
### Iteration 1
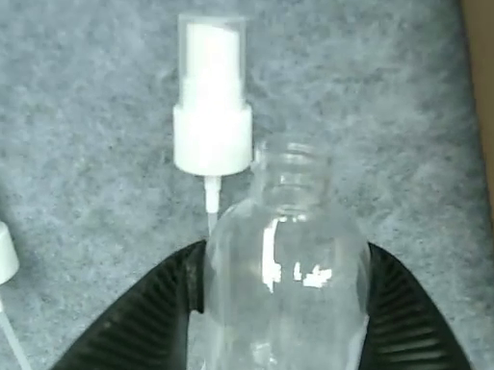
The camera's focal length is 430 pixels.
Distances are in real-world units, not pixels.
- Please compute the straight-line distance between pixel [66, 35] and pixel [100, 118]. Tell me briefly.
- I'd say 2.5 centimeters.

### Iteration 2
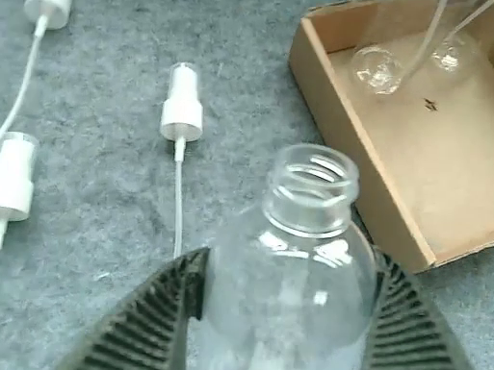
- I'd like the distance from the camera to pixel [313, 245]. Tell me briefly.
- Its depth is about 10.8 centimeters.
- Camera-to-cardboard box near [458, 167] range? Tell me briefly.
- Estimated at 26.9 centimeters.
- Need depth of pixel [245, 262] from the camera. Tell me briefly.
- About 11.0 centimeters from the camera.
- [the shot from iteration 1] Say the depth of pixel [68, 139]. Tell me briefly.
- It's about 14.2 centimeters away.
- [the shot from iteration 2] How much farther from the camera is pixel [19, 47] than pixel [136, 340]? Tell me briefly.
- Pixel [19, 47] is farther by 16.9 centimeters.
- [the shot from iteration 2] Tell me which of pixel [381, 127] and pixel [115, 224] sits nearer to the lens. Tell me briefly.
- Pixel [115, 224], by the look of it.
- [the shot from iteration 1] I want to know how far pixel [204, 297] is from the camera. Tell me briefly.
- It's 11.4 centimeters away.
